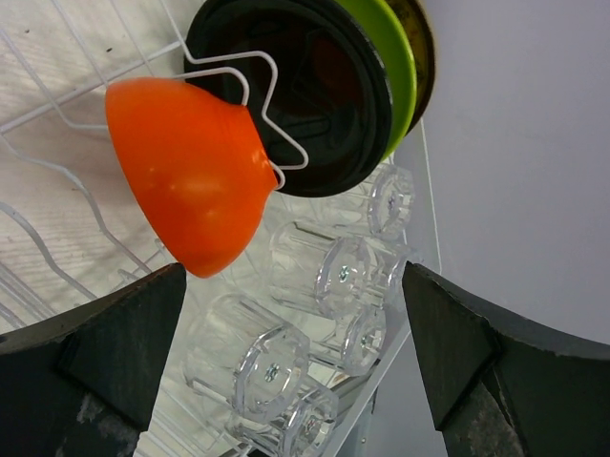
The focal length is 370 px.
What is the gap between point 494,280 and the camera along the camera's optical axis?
49.0 centimetres

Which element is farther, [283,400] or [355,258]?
[355,258]

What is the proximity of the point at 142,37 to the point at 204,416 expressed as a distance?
1.069ft

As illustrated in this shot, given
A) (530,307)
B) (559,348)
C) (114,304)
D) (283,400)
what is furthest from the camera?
(530,307)

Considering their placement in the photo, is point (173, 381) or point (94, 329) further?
point (173, 381)

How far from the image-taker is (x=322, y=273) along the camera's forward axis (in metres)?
0.266

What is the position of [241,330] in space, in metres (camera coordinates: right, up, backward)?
(-0.041, -0.066, -0.240)

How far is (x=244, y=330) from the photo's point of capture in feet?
0.786

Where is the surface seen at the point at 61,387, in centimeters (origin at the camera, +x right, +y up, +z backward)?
(-5.1, -3.3, -7.8)

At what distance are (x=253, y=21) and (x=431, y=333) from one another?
0.657 ft

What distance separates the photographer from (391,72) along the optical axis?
225 millimetres

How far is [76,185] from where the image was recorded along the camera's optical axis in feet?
0.763

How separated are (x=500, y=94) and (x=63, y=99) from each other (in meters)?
0.482

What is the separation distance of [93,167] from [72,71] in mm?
57

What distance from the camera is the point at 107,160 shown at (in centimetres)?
24.5

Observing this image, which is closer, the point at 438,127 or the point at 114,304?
the point at 114,304

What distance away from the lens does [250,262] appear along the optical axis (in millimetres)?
355

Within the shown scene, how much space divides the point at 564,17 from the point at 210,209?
49.4 cm

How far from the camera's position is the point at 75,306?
24.8 centimetres

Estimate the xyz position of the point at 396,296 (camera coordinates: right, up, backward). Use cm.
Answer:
(9.1, -6.7, -36.6)

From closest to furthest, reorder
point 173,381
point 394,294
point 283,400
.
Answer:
1. point 283,400
2. point 173,381
3. point 394,294

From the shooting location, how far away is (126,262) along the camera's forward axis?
10.59 inches

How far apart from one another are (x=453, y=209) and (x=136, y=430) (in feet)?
1.620
